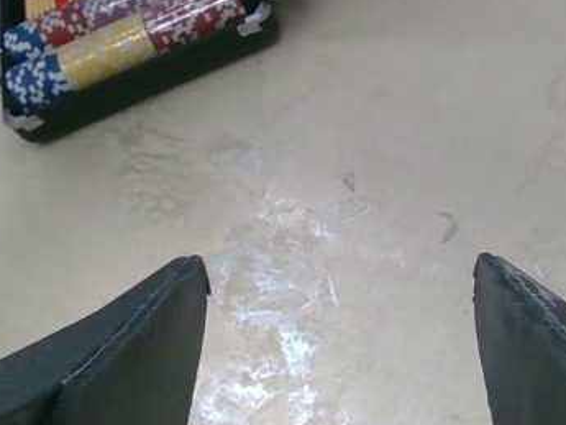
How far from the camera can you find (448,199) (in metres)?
0.409

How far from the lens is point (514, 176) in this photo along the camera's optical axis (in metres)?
0.401

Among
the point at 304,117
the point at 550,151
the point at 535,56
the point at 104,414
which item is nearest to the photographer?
the point at 104,414

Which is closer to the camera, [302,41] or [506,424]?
[506,424]

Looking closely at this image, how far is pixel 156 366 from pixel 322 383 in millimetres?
286

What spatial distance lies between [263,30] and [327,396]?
0.257 m

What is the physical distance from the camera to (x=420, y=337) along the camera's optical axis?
37.8cm

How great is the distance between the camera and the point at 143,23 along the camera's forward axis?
50.2cm

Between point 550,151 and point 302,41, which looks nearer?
point 550,151

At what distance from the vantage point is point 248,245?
0.442 m

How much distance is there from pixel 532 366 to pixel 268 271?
328 mm

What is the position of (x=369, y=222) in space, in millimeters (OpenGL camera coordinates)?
(52, -6, -420)

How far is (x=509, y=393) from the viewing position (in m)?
0.118

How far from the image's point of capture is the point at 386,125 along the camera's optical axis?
17.65 inches

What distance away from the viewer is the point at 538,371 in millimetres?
100

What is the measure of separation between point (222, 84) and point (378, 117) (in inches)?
4.88

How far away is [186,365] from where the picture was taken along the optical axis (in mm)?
132

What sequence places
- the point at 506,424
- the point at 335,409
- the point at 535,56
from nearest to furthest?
1. the point at 506,424
2. the point at 335,409
3. the point at 535,56

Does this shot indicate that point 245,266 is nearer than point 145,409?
No

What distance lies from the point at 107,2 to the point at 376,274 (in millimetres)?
290

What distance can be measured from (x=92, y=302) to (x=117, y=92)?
0.505 feet

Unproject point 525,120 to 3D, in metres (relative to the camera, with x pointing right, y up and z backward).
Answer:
(0.146, 0.055, -0.416)

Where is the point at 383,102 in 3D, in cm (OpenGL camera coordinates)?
(6.6, 7.2, -45.7)
